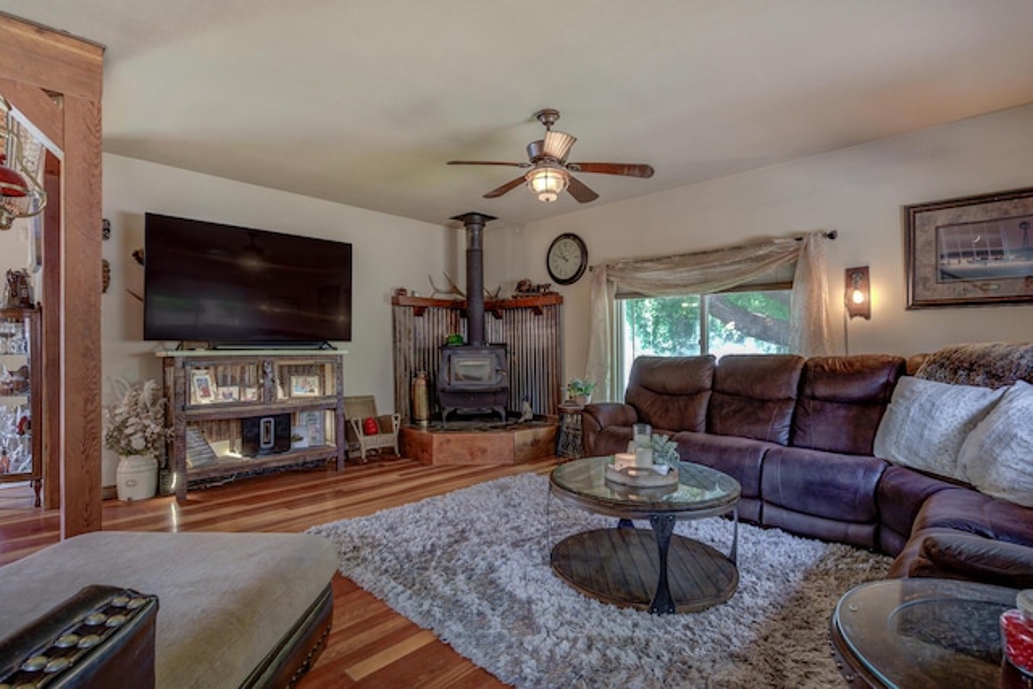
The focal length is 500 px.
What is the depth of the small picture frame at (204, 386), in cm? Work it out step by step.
Edges: (203, 369), (203, 404)
True span ≈ 27.6 cm
Span in pixels = 404 - 369 = 35 px
Distance = focal length * true span / span in pixels = 500 * 27.6 / 35 = 394.3 cm
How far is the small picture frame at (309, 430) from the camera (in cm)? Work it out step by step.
Edges: (310, 410), (310, 446)
True span ≈ 33.1 cm
Span in pixels = 446 - 410 = 36 px
Distance = focal length * true span / span in pixels = 500 * 33.1 / 36 = 459.7 cm
